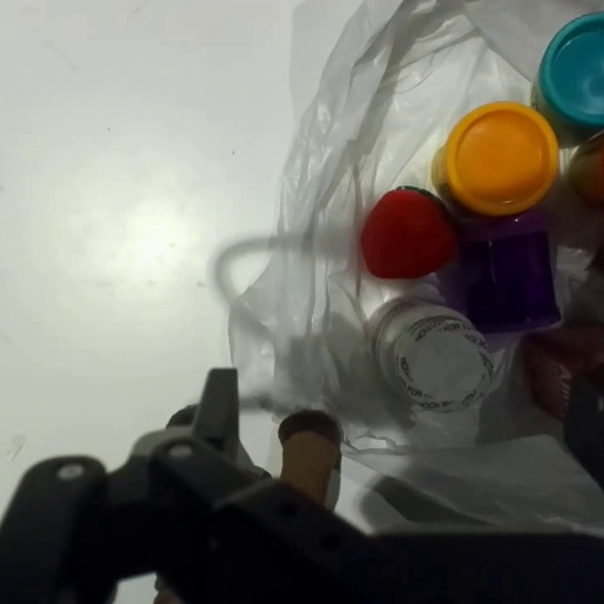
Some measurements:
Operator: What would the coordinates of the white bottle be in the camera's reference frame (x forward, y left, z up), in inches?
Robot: (10.1, -2.3, -0.7)
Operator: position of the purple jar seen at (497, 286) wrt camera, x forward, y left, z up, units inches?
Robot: (11.9, -4.0, 0.4)
